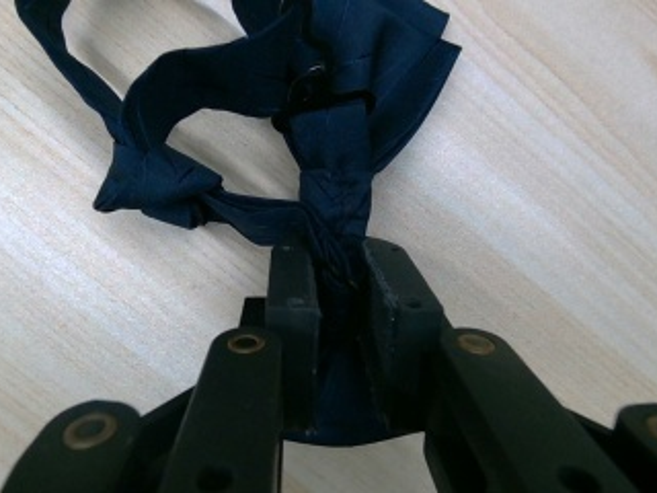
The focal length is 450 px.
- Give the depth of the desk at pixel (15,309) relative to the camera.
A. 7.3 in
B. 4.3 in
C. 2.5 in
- B
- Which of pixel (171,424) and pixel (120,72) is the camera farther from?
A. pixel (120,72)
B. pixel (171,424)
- A
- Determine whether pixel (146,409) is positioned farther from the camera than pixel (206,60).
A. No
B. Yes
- B
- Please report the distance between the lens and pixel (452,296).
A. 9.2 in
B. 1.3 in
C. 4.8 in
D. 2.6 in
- C
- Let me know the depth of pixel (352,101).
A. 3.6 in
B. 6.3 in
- A
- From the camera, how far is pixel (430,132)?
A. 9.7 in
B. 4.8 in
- B
